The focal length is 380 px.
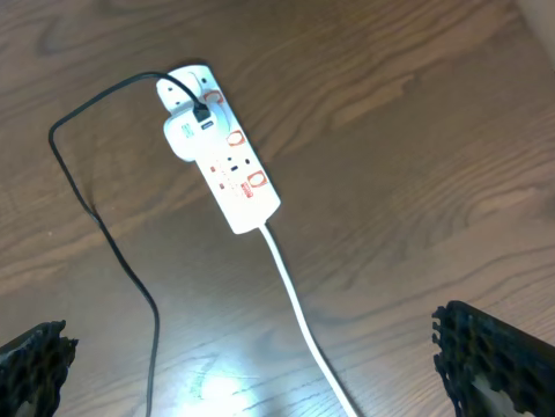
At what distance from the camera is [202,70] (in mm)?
437

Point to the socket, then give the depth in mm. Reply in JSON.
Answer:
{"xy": [222, 156], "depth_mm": 430}

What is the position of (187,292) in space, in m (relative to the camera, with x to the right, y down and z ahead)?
(-0.109, 0.101, 0.445)

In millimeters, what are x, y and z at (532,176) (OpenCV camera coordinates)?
(310, -39, 491)

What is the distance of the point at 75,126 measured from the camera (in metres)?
0.442

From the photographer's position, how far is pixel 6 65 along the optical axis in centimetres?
43.8

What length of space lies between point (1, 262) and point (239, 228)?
0.298m

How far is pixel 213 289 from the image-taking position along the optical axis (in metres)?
0.448

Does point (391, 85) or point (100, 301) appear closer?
point (100, 301)

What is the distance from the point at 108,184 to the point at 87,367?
22.3 cm

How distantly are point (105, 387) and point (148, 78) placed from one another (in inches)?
15.03

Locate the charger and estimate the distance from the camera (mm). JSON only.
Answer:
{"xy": [109, 236], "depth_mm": 439}

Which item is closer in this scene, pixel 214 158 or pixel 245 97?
pixel 214 158

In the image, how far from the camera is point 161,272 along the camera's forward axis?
1.455 feet

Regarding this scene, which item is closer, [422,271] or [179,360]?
[179,360]

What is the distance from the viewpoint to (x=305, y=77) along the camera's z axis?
0.473 meters

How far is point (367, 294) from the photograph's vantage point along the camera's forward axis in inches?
18.32

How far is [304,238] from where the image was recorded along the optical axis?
0.462m

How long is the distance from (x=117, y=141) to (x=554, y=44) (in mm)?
550
